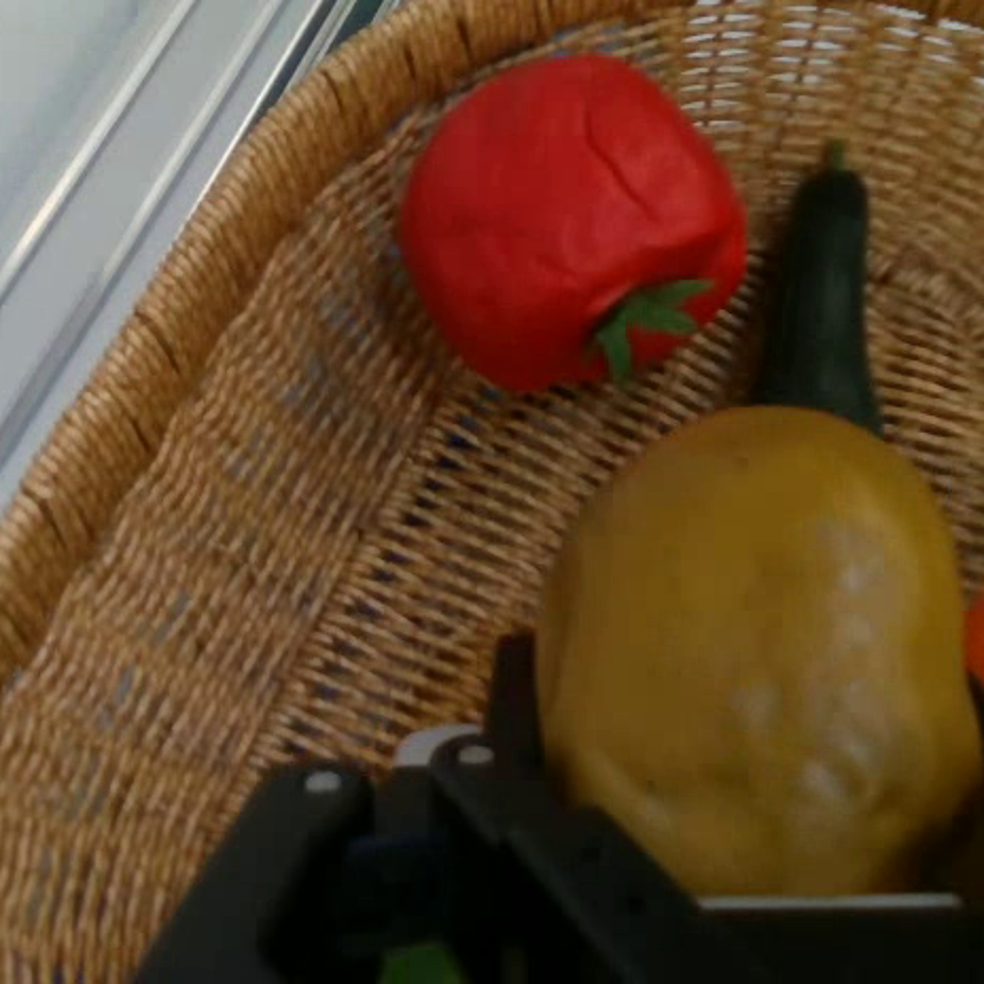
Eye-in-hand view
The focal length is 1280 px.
> Could you tell me whether the red pepper would fit into a gap 2 inches wide?
Nope
> Between the dark green cucumber and the yellow-brown fruit, which is nearer the lens?
yellow-brown fruit
